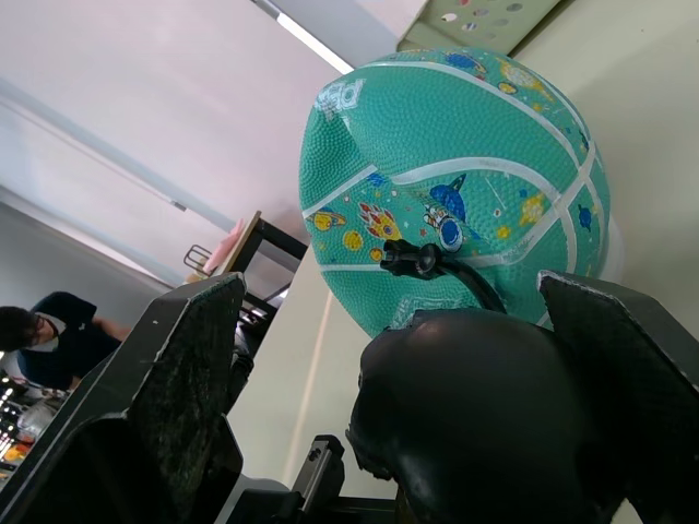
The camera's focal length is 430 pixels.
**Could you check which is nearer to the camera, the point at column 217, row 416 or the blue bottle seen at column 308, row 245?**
There isn't a blue bottle in this view.

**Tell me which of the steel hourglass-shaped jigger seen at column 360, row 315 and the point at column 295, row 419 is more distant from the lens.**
The camera can't see the steel hourglass-shaped jigger from here.

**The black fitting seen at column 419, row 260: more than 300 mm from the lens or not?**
No.

